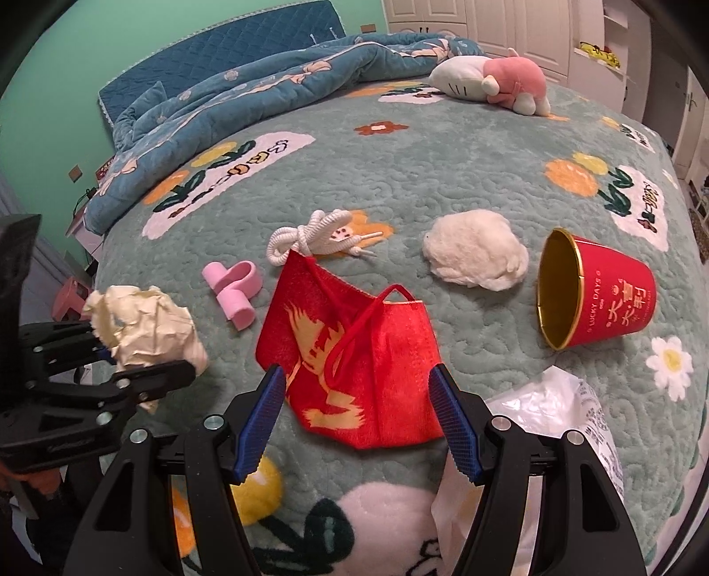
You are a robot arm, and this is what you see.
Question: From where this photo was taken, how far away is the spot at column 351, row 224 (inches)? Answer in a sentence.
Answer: From the viewpoint of this photo, the spot at column 351, row 224 is 10.0 inches away.

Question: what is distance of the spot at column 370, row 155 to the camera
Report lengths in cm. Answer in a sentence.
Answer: From the viewpoint of this photo, the spot at column 370, row 155 is 33.4 centimetres away.

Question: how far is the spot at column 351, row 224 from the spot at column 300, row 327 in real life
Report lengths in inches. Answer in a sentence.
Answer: Taking depth into account, the spot at column 300, row 327 and the spot at column 351, row 224 are 6.3 inches apart.

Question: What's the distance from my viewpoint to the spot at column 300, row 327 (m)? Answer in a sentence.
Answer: In this image, the depth of the spot at column 300, row 327 is roughly 0.122 metres.

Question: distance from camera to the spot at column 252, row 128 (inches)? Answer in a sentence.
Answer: In camera coordinates, the spot at column 252, row 128 has a depth of 20.5 inches.

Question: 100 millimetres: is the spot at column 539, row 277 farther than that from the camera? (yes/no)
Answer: yes

